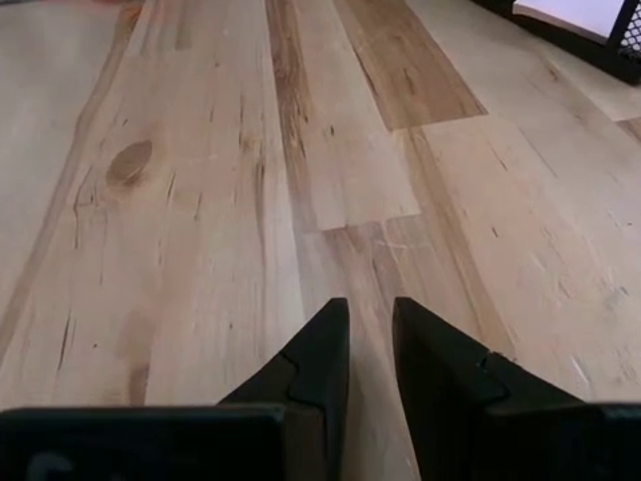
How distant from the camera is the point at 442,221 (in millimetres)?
145

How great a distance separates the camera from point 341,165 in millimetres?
170

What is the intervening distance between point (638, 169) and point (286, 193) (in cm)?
12.8

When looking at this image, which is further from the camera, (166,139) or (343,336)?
(166,139)

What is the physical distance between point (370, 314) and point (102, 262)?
93mm

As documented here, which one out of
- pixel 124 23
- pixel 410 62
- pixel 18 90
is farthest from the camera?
pixel 124 23

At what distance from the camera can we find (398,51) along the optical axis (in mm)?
228

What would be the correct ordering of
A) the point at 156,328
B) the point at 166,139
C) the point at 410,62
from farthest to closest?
the point at 410,62 > the point at 166,139 > the point at 156,328

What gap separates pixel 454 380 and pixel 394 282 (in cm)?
6.6

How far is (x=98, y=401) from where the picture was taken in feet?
0.380

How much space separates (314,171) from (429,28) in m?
0.134

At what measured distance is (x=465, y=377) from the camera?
6.5 cm

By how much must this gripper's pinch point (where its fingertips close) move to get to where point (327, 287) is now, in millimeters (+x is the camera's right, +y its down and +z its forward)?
(-11, -4, 23)

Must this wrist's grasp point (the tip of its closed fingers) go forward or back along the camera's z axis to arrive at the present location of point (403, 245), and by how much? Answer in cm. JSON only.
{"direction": "forward", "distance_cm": 3.1}

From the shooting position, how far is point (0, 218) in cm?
17.1

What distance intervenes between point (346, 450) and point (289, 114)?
146 mm

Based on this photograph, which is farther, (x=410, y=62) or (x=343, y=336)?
(x=410, y=62)

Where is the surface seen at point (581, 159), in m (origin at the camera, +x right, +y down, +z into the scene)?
(0.097, -0.030, 0.157)

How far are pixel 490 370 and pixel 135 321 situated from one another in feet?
0.345

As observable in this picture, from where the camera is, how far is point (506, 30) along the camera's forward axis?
9.09 inches

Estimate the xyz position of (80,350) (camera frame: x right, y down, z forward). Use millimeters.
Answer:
(-69, 32, 127)

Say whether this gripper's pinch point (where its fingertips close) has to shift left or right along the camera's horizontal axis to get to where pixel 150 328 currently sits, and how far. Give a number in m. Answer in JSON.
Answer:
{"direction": "left", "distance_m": 0.064}

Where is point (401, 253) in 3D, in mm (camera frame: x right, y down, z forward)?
(26, 4, 138)

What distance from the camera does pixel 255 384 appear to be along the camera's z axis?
6.4 centimetres

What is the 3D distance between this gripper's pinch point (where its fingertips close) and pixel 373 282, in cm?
2.4

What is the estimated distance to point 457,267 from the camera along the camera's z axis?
0.131 meters

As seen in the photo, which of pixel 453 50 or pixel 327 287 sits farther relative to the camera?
pixel 453 50
